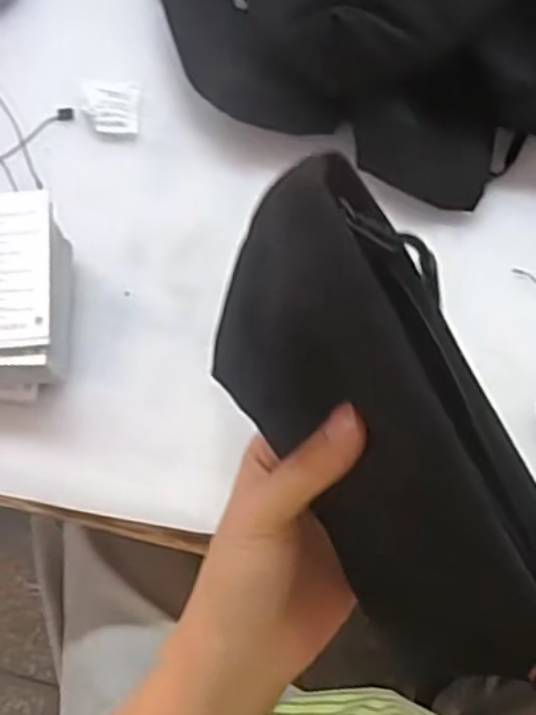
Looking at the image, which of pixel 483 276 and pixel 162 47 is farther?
pixel 162 47

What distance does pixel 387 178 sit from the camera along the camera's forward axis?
53.3cm

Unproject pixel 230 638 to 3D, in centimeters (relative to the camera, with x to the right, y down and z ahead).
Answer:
(-1.4, 10.8, 29.3)

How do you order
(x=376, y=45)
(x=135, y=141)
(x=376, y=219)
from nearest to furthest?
(x=376, y=219), (x=376, y=45), (x=135, y=141)

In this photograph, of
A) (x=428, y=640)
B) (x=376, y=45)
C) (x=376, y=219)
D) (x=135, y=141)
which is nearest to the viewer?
(x=376, y=219)

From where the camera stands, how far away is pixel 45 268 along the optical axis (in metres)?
0.486

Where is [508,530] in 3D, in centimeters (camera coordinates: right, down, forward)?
(7.7, 5.5, 24.3)

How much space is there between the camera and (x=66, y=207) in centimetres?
55.1

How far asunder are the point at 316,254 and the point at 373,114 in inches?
12.30

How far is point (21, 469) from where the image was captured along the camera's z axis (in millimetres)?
506

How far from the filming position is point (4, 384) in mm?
513

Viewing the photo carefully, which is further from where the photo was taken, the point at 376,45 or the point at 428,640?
the point at 376,45

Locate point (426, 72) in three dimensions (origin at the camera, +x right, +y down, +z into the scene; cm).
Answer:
(9.7, -16.9, 50.1)

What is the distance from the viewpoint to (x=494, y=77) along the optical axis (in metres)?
0.501

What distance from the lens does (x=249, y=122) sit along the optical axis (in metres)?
0.544

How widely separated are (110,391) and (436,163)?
0.830 feet

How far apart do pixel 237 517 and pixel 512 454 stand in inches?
4.12

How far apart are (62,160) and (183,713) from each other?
0.390 metres

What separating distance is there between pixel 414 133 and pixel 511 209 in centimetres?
8.1

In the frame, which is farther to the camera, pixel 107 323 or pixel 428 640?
pixel 107 323

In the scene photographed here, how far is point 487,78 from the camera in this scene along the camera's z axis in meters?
0.502

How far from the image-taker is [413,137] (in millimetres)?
518

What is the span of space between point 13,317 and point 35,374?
0.034m
